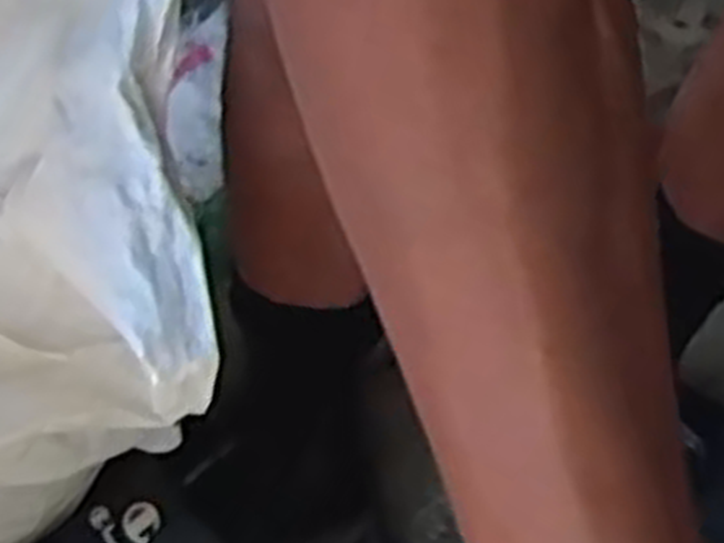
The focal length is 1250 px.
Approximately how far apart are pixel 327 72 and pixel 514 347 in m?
0.072

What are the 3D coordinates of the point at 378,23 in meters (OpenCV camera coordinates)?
(0.003, -0.052, 0.265)

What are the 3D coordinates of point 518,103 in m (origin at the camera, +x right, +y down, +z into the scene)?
(0.032, -0.035, 0.267)

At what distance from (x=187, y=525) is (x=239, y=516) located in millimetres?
35

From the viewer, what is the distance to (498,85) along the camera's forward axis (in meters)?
0.266

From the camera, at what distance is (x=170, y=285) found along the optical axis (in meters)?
0.499

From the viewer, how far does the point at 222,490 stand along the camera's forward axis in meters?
0.769

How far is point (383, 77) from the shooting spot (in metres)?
0.268

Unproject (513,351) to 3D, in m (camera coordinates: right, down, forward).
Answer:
(0.031, 0.017, 0.267)

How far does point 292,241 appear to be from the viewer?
2.031ft

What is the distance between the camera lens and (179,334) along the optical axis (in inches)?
19.65

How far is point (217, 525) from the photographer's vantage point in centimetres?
76.5

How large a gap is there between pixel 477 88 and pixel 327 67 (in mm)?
34

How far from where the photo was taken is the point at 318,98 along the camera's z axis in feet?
0.929

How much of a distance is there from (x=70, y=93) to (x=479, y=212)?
0.292m

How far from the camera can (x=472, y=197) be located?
268 millimetres
